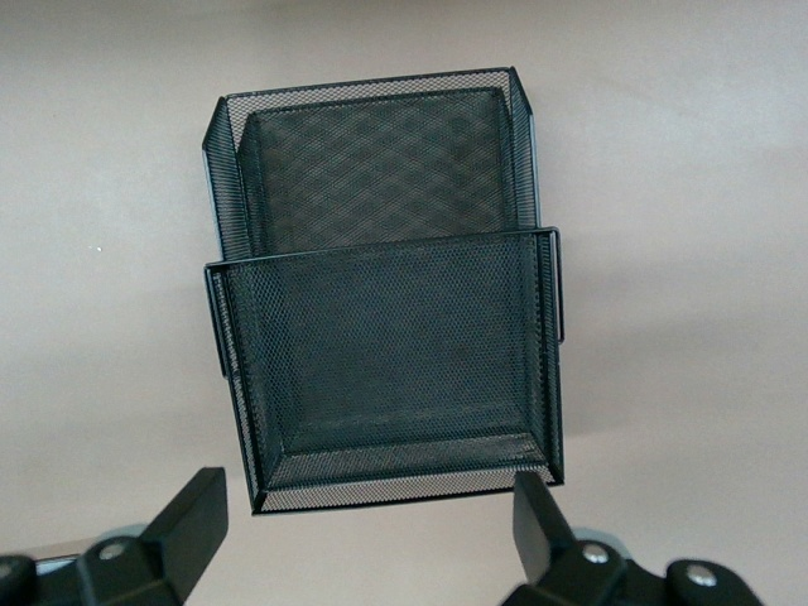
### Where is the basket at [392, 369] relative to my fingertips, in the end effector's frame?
Left: 0.2 cm, down: 4.5 cm and forward: 33.4 cm.

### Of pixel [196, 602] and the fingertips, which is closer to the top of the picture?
The fingertips.

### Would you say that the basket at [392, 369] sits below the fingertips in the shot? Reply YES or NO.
NO.

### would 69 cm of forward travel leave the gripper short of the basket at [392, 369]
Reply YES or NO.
NO.

